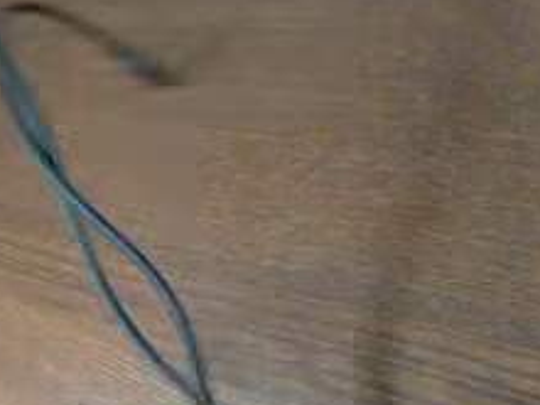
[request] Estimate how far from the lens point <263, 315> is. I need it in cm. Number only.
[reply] 30.0
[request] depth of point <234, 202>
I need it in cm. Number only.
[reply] 32.7
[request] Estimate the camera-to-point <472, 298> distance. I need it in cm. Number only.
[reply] 25.2
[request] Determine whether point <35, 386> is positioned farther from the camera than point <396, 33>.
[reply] yes
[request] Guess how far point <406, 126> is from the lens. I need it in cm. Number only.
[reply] 28.8
